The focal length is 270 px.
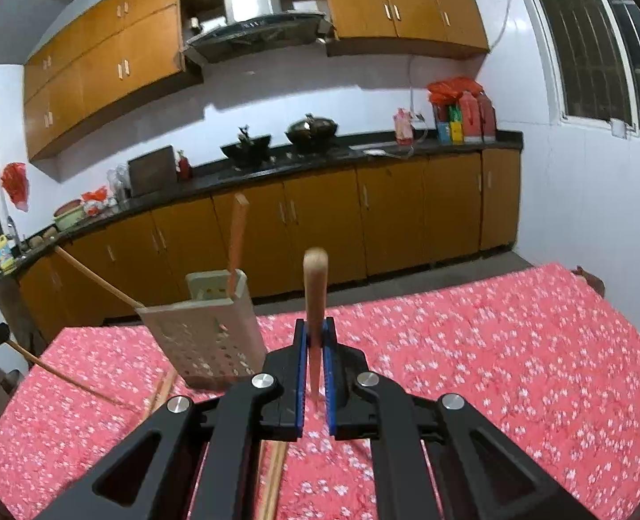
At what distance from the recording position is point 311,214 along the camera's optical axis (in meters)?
1.399

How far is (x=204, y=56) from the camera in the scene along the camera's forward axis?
1.255m

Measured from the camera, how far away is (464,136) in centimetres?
153.5

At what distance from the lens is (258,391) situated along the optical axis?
0.068 m

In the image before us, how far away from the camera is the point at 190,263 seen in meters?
1.438

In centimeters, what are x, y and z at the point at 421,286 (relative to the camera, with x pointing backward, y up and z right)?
(-150.6, -15.5, 58.6)

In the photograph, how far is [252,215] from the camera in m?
1.367

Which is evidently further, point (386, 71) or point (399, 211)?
point (386, 71)

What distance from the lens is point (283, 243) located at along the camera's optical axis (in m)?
1.453

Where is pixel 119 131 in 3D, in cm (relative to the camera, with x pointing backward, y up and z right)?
(-152.6, 99.3, -155.2)

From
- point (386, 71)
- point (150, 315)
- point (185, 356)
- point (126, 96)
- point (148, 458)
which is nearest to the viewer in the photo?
point (148, 458)

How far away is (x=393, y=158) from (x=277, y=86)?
0.969m

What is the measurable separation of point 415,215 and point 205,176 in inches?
51.94

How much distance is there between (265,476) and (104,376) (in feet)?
1.127

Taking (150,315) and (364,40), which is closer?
(150,315)

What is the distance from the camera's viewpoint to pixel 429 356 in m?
0.327

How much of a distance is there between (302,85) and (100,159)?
67.17 inches

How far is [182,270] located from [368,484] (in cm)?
152.7

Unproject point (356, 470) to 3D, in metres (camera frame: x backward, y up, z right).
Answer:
(-0.204, -0.202, 0.036)

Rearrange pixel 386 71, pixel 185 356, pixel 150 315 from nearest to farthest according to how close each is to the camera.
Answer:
pixel 150 315 < pixel 185 356 < pixel 386 71

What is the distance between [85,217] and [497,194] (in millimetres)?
2931

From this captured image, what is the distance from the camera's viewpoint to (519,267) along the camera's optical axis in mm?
1454

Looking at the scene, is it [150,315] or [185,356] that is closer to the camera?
[150,315]
